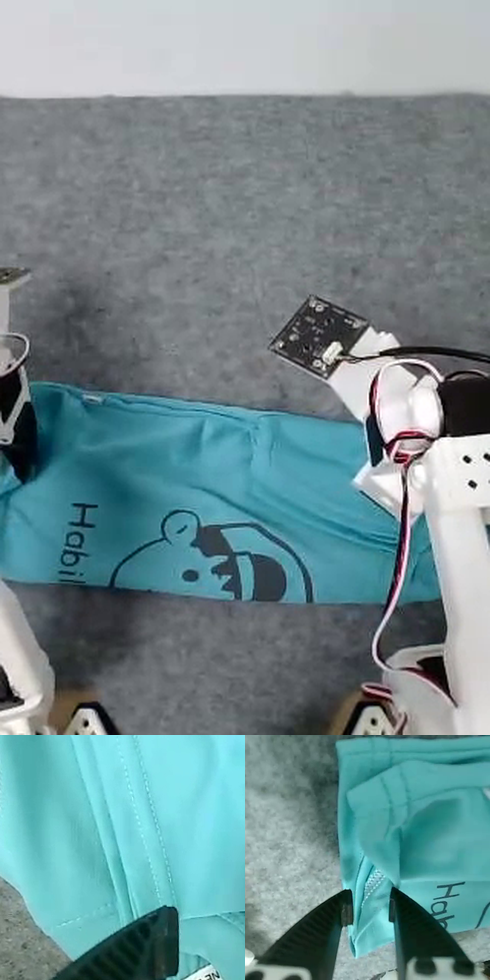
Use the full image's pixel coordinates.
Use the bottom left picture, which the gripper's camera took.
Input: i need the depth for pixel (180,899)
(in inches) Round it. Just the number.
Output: 8
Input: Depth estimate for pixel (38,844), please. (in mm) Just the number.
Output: 191
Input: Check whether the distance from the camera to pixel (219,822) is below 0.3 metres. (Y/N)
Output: Y
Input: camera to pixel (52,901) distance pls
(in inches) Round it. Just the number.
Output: 8
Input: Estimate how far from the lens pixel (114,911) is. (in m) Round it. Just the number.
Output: 0.20
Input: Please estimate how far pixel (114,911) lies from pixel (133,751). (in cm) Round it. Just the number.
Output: 7
